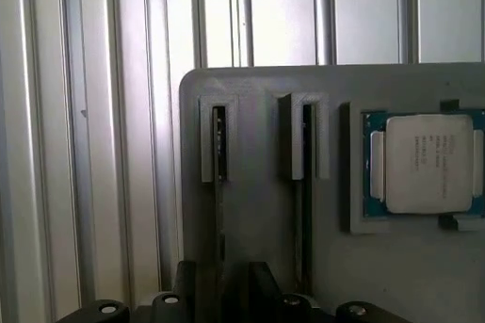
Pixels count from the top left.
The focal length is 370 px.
(1) What would you say the width of the square metal-capped processor is (mm)? Format: JSON
Solution: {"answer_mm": 37}
(2) So how far away from us is the grey fixture plate in this picture (mm)? Format: JSON
Solution: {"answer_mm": 170}
